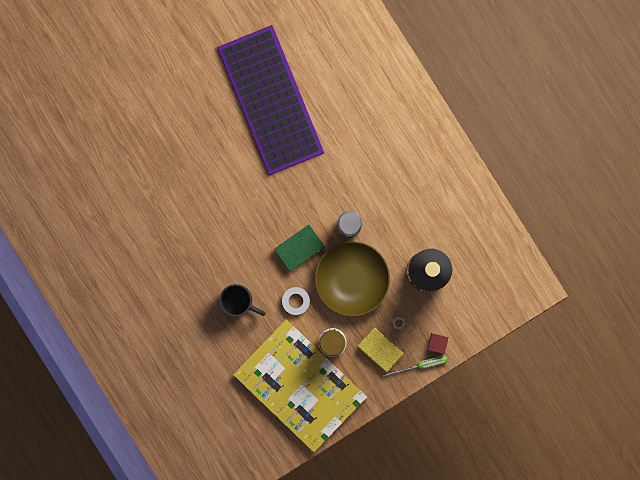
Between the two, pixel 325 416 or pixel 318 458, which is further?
pixel 318 458

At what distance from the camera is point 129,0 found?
5.09m

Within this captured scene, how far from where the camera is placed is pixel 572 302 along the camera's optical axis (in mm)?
6005

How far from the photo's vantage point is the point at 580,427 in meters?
6.00

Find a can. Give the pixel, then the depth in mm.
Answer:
(349, 224), 4945 mm

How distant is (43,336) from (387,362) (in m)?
0.80

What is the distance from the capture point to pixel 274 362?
16.563 ft

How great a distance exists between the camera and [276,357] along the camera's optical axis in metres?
5.05

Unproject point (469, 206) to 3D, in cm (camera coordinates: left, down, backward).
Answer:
(-32.4, -7.3, -507.9)

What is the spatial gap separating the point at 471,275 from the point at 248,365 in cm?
52.1

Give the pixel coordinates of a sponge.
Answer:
[380, 349]

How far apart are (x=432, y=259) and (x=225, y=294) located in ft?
1.71

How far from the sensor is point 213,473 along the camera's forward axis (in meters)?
5.07

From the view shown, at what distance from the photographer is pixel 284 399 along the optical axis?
16.556 ft

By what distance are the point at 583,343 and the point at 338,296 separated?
113.9 centimetres

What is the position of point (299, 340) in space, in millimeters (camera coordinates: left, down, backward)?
(44, 217, -5050)

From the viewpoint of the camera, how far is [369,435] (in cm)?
599.8

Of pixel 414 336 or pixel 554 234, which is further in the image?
pixel 554 234
